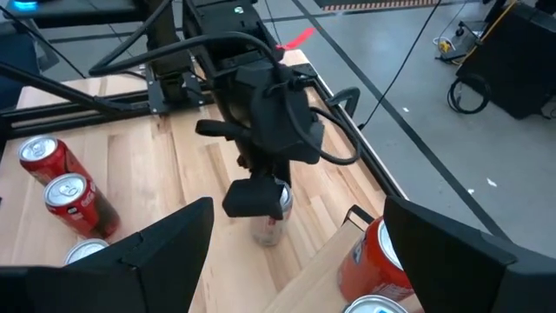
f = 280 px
The longest visible dimension of the canned beverage located at x=78, y=203 is 12.6 cm.
Between the canned beverage located at x=78, y=203 and the red can located at x=371, y=274, the one lying at greater depth is the canned beverage.
